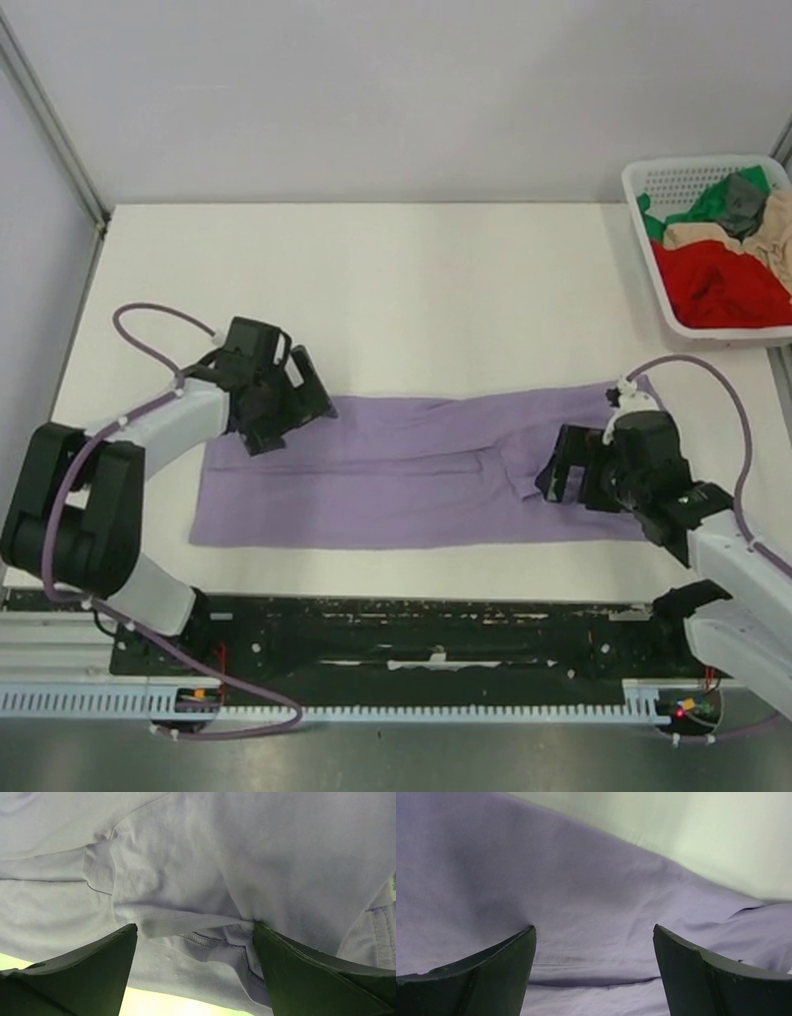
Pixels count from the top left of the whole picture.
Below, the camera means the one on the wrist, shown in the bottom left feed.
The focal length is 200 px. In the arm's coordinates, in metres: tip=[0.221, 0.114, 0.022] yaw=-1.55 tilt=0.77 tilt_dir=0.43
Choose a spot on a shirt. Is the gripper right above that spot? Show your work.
Shirt: pixel (219, 941)
Spot straight below the gripper: (198, 925)
Error right in the picture ≈ 0.016 m
Error up in the picture ≈ -0.013 m
Picture right, in the arm's axes = (cos(yaw), sin(yaw)) = (cos(-1.55), sin(-1.55)) = (0.021, -1.000)
Picture up, in the arm's axes = (-sin(yaw), cos(yaw)) = (1.000, 0.021)
Move = error right × picture right + error up × picture up = 0.016 × (0.021, -1.000) + (-0.013) × (1.000, 0.021) = (-0.013, -0.016) m
Goal = tip + move = (0.221, 0.114) + (-0.013, -0.016) = (0.208, 0.098) m
Distance to move = √((-0.013)² + (-0.016)²) = 0.021 m
Lined up (within 0.02 m)? 0.021 ≥ 0.02, so no
